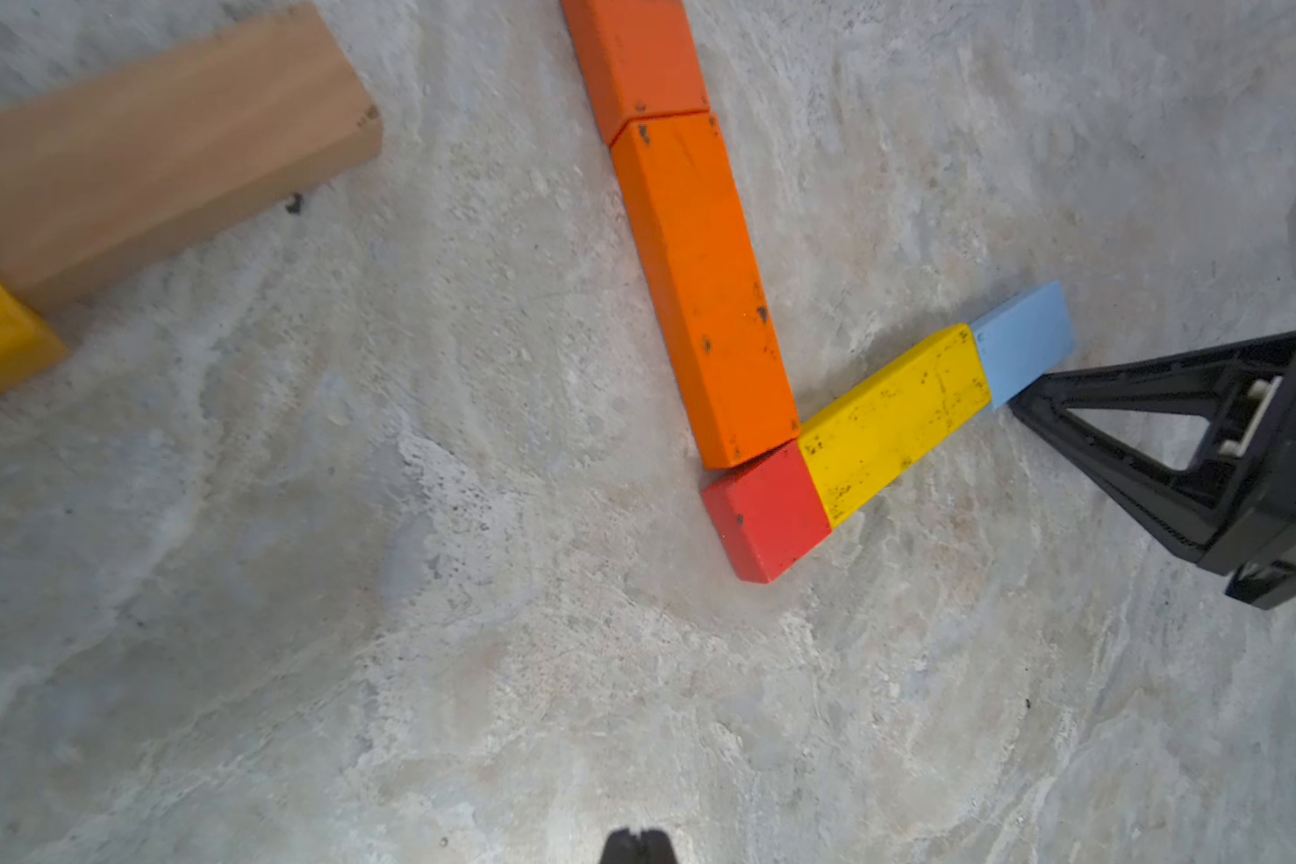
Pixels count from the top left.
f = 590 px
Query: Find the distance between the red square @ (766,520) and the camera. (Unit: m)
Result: 0.17 meters.
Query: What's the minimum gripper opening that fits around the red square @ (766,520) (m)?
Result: 0.03 meters.
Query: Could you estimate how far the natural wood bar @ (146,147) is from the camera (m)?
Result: 0.11 meters.
